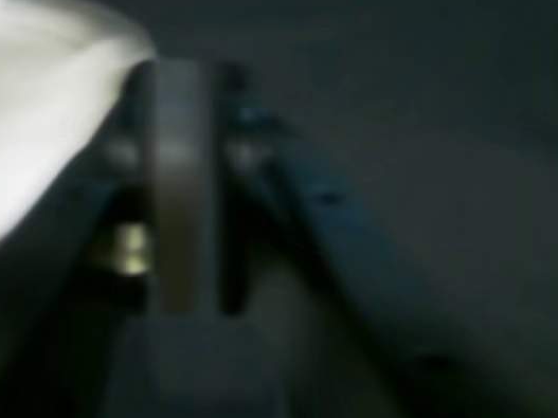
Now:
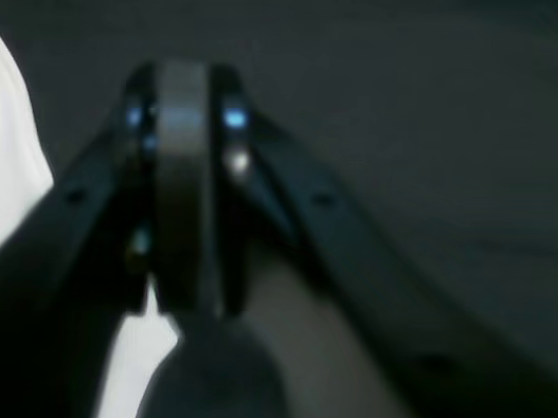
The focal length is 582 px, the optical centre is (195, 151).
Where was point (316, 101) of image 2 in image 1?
[390, 203]
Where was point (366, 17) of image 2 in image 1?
[441, 138]
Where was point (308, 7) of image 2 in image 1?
[396, 121]
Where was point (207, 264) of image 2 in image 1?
on the gripper
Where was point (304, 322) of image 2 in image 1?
on the gripper
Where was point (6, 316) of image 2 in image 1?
on the gripper
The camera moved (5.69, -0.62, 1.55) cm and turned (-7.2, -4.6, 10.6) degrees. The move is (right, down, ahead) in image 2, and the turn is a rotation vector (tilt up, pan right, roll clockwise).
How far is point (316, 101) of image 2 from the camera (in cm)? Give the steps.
Same point in image 1: (390, 203)
Lens distortion: small
Without the rotation = (390, 203) rotated by (7.2, 4.6, -10.6) degrees = (443, 88)
Parallax in x = 443 - 316 = 127 px
Pixels from centre = 443 - 195 = 248 px
Depth = (focal length · move right - pixels from centre · move ahead) / parallax = (582 · 5.69 - 248 · 1.55) / 127 = (3311.58 - 384.4) / 127 = 2927.18 / 127 = 23.0 cm
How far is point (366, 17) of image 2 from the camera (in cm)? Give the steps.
Same point in image 1: (441, 138)
Lens distortion: small
Without the rotation = (441, 138) rotated by (7.2, 4.6, -10.6) degrees = (488, 10)
Parallax in x = 488 - 366 = 122 px
Pixels from centre = 488 - 195 = 293 px
Depth = (focal length · move right - pixels from centre · move ahead) / parallax = (582 · 5.69 - 293 · 1.55) / 122 = (3311.58 - 454.15) / 122 = 2857.43 / 122 = 23.4 cm
